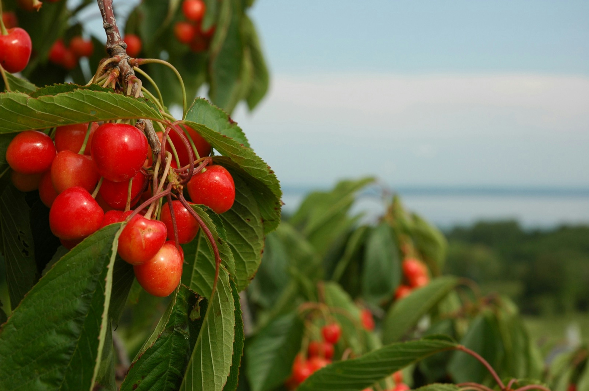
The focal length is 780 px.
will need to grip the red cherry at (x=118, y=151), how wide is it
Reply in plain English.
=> About 2.1 centimetres.
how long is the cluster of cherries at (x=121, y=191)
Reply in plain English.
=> It comes to about 8.3 centimetres.
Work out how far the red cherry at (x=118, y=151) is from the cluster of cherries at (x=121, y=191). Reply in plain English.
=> The distance is about 2.2 centimetres.
